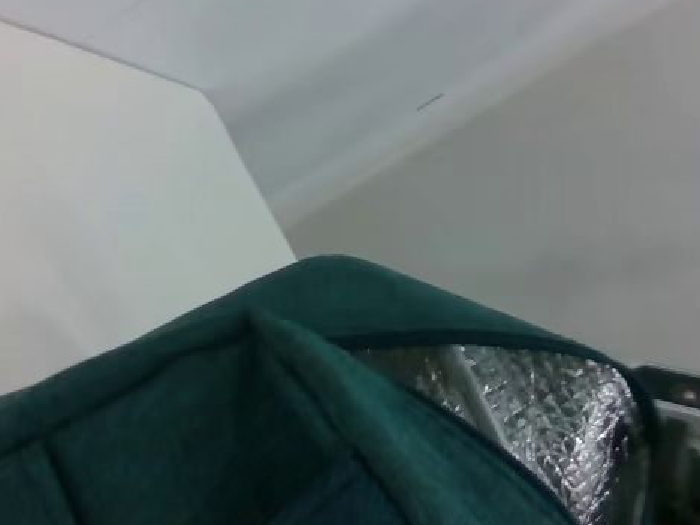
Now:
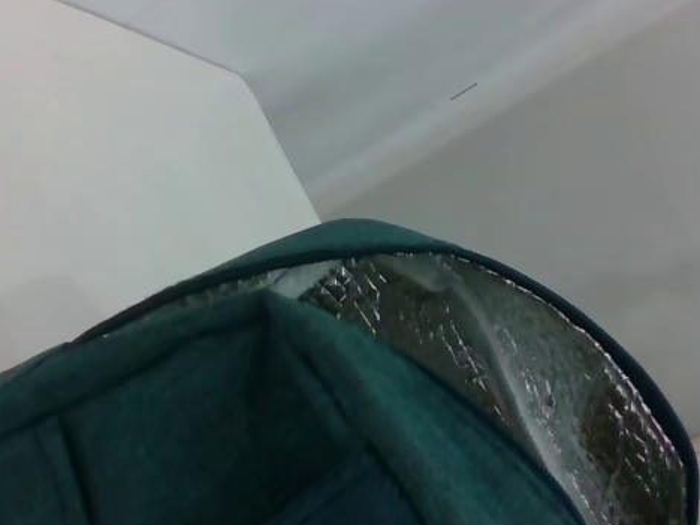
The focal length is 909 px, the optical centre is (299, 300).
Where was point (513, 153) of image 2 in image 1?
[477, 160]
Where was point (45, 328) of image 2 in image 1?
[1, 366]
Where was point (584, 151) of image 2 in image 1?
[546, 157]
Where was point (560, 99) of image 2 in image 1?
[521, 106]
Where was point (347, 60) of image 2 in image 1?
[309, 74]
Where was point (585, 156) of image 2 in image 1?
[548, 162]
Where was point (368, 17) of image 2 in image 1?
[328, 31]
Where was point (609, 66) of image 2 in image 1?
[569, 72]
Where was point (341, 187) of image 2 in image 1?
[307, 197]
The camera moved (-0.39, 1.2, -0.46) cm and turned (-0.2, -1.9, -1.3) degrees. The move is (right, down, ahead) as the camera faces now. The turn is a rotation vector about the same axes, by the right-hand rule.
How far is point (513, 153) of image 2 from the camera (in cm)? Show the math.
Match in image 1: (477, 160)
Lens distortion: small
Corrected for the turn = (477, 160) rotated by (0.2, 1.9, 1.3) degrees = (512, 160)
Parallax in y = 160 - 153 = 7 px, too small to triangulate
Depth ≈ 140.5 cm
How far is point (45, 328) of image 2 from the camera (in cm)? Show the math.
Match in image 1: (1, 366)
Lens distortion: small
Corrected for the turn = (1, 366) rotated by (0.2, 1.9, 1.3) degrees = (33, 356)
Parallax in y = 356 - 328 = 28 px
Pixels from centre = 356 - 300 = 56 px
Depth = (focal length × move down - pixels from centre × move ahead) / parallax = (909 × 1.2 - 56 × (-0.46)) / 28 = (1090.8 - (-25.76)) / 28 = 1116.56 / 28 = 39.9 cm
